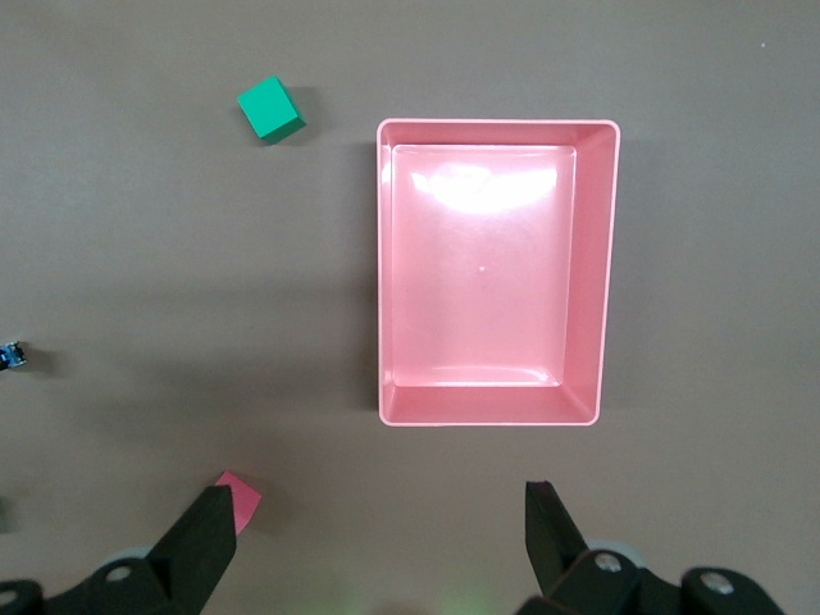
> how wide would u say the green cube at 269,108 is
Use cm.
5 centimetres.
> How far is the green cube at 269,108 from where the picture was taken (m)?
0.53 metres.
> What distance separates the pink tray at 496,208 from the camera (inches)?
23 inches.
